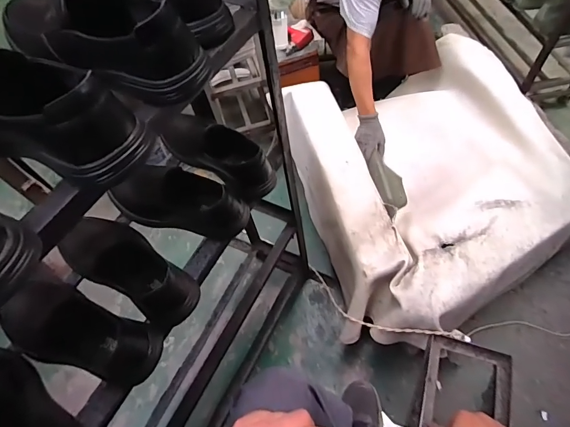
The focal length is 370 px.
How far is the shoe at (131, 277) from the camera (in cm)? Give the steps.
Edges: (72, 229), (194, 309)
Physical size across the line of sight: about 22.2 cm
Apparent size = sqrt((194 - 72)^2 + (309 - 229)^2) = 146 px
Distance from the camera = focal length * physical size / apparent size = 370 * 22.2 / 146 = 56.3 cm
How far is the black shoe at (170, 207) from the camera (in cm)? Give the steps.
Edges: (109, 190), (249, 219)
Physical size across the line of sight: about 24.2 cm
Apparent size = sqrt((249 - 109)^2 + (219 - 190)^2) = 143 px
Distance from the camera = focal length * physical size / apparent size = 370 * 24.2 / 143 = 62.6 cm
